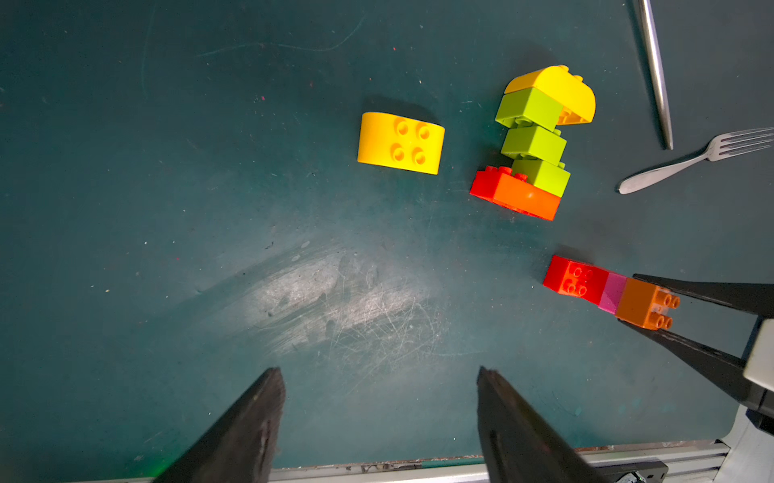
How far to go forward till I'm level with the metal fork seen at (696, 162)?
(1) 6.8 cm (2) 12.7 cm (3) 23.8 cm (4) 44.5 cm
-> 3
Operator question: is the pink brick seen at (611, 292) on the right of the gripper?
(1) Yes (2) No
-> 1
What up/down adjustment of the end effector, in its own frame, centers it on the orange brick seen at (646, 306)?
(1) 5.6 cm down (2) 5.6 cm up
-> 1
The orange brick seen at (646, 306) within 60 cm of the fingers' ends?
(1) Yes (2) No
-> 1
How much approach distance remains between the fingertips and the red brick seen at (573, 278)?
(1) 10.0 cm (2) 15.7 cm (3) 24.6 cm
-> 2
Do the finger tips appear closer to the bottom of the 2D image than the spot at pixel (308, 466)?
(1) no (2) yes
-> 1
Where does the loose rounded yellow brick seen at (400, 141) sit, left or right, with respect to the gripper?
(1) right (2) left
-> 1
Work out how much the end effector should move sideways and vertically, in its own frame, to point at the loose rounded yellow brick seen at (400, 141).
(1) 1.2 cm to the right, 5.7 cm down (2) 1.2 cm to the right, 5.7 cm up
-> 2
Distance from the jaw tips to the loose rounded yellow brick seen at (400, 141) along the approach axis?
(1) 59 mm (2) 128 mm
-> 2
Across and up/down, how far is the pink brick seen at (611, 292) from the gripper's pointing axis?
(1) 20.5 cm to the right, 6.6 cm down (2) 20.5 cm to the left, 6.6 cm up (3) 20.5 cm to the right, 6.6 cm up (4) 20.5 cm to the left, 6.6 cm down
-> 1
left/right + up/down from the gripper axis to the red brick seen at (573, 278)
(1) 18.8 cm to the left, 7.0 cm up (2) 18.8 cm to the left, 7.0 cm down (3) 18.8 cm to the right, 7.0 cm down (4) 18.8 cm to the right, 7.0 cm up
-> 3
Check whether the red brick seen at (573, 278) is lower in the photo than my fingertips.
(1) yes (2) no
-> 2
